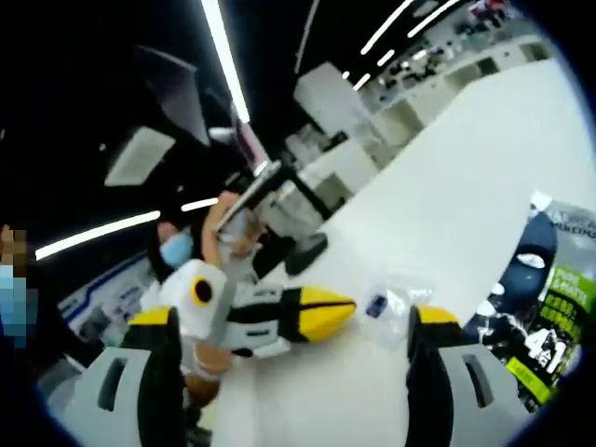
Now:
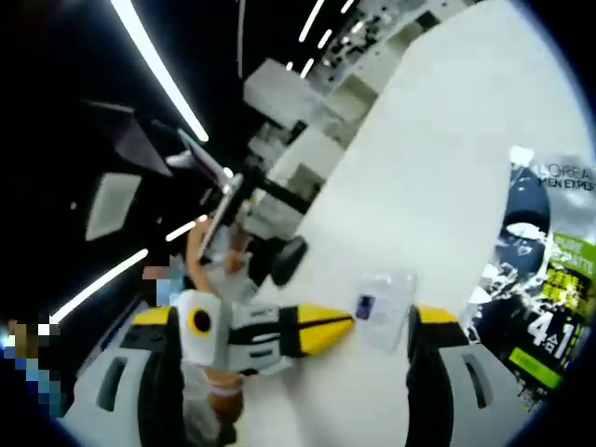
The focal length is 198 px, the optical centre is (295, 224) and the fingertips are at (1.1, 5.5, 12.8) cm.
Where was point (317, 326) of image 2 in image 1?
[318, 308]
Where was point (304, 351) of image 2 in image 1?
[302, 333]
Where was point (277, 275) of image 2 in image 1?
[290, 264]
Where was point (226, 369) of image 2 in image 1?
[220, 345]
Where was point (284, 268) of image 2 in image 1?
[299, 260]
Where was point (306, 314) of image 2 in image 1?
[309, 296]
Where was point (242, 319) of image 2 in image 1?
[244, 298]
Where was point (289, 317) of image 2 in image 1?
[291, 298]
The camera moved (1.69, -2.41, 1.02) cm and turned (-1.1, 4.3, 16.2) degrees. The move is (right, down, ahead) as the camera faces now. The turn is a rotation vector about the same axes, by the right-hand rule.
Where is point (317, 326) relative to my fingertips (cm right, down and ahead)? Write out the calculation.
In image 1: (318, 308)
Lens distortion: too large to triangulate
Depth ~ 16.1 cm
Right of the camera ~ 2.0 cm
Down from the camera ~ 9.2 cm
Offset = (right, down, depth) - fingertips = (2.0, 9.2, 16.1) - (1.1, 5.5, 12.8) = (0.9, 3.7, 3.3) cm
Between the fingers? no
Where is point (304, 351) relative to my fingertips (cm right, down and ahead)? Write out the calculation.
In image 1: (302, 333)
Lens distortion: too large to triangulate
Depth ~ 14.7 cm
Right of the camera ~ 0.9 cm
Down from the camera ~ 11.1 cm
Offset = (right, down, depth) - fingertips = (0.9, 11.1, 14.7) - (1.1, 5.5, 12.8) = (-0.2, 5.6, 1.9) cm
Between the fingers? no
